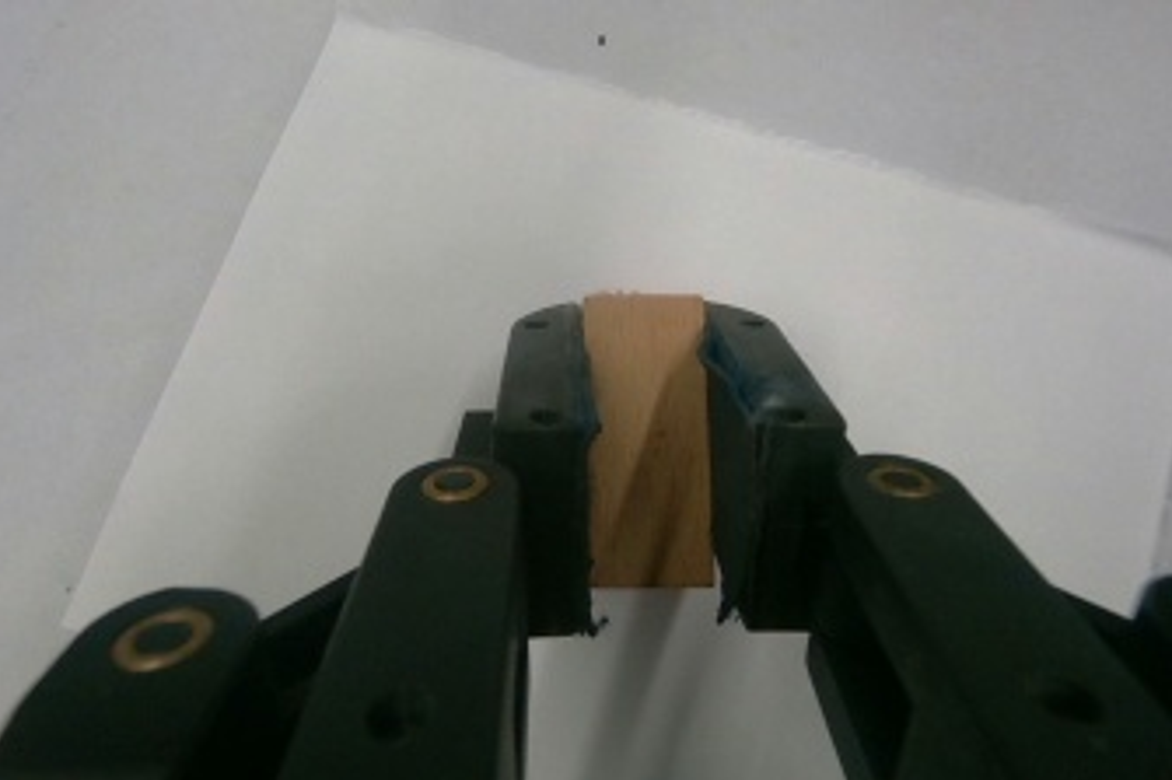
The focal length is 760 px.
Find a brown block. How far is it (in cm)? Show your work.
Pixel: (641, 327)
Endpoints: (644, 294), (652, 584)
Size in the image = √((652 − 644)² + (584 − 294)²) = 290 px
Actual size ≈ 3.9 cm
Distance from the camera = focal length × actual size ÷ size in the image = 760 × 3.9 ÷ 290 = 10.2 cm
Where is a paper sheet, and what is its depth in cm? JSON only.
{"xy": [481, 190], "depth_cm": 12.1}
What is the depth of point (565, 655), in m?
0.108
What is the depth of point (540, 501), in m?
0.082
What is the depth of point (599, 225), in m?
0.120
